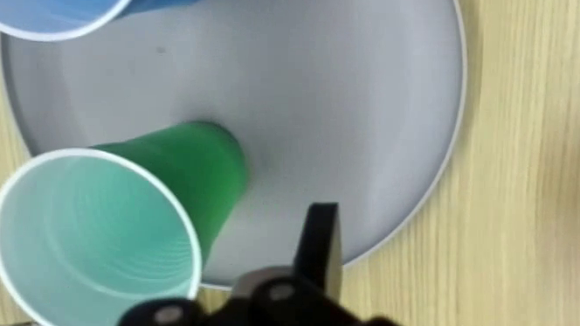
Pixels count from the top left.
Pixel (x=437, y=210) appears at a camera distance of 37 cm.
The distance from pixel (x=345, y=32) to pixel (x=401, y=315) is 18 cm.
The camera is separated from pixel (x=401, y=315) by 39 cm.
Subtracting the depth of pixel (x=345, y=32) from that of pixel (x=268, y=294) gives -24 cm.
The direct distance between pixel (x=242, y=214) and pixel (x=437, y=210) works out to 12 cm.
